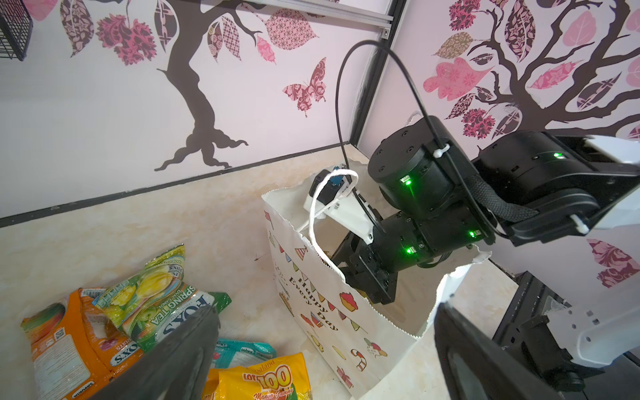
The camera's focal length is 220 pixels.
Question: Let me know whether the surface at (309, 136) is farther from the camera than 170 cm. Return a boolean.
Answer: False

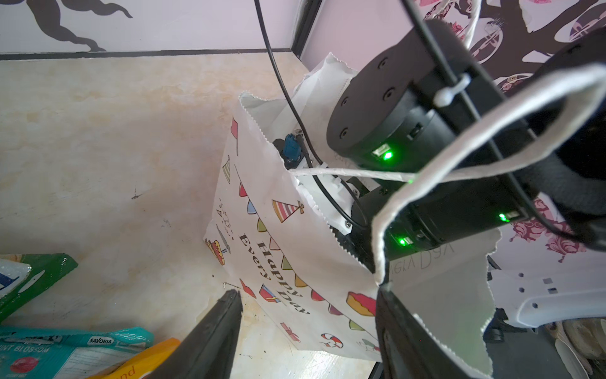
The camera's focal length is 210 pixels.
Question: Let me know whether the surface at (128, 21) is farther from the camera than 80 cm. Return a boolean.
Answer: False

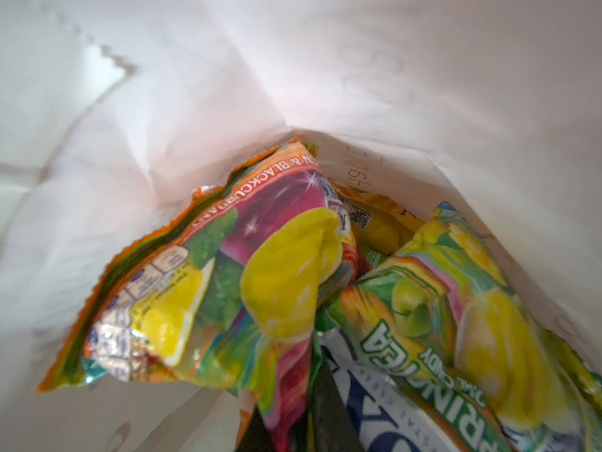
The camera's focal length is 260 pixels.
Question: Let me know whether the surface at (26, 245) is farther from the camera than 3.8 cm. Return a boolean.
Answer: True

